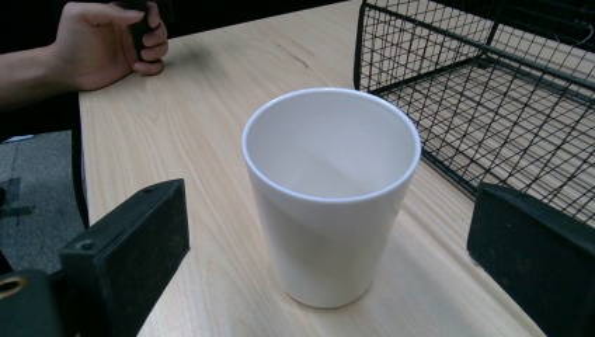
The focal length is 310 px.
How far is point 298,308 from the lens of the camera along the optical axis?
17.6cm

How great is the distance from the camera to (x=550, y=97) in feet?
1.077

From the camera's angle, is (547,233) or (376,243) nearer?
(547,233)

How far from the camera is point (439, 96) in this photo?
33.5cm

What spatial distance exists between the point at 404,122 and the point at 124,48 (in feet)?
1.223

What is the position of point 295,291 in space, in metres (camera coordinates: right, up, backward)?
(-0.001, -0.067, -0.167)

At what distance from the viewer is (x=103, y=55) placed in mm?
342

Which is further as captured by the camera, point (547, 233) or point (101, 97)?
point (101, 97)

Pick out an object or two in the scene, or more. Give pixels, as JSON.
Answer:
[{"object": "white cup", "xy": [330, 195]}]

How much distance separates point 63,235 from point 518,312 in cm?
123.3

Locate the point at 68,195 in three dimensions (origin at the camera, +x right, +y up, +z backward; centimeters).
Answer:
(-85.1, -10.3, -112.5)

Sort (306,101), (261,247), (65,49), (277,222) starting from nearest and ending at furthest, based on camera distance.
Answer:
(277,222)
(306,101)
(261,247)
(65,49)

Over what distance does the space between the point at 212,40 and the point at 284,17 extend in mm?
141

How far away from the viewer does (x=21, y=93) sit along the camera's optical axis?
32.2 cm

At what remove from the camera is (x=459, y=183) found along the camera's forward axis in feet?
0.772

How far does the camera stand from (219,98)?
34.1 cm

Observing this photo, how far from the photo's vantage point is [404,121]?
5.13 inches

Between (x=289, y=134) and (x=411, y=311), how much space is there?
12.3cm
